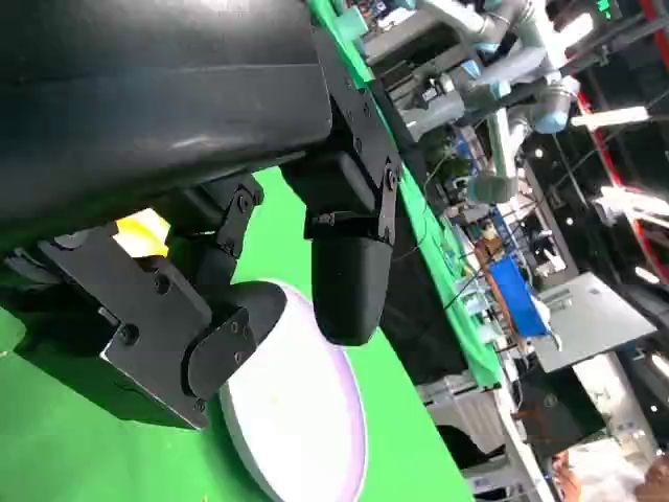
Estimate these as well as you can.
I want to know how far point (488,357) is from the camera. Measure in cm. Leave out the unit.
Answer: 100.0
Estimate how far point (488,357) lies from point (453,238) in the physical scene. Measure in cm. Leave out the unit.
Answer: 50.5
Is the distance from the camera to point (518,56) smaller than the distance from the camera to point (226,385)? (Y/N)
Answer: N
Of the two, point (453,238) and point (439,73), which one is farther back?
Answer: point (439,73)
From the camera's point of view, is point (269,255) more than 110 cm away? (Y/N)
Answer: N
For the log: distance between point (570,355) and point (226,385), in cm? Leave out the unit.
Answer: 113.2
Find the depth of point (570,355). Measure in cm. Leave out the unit.
Answer: 112.5
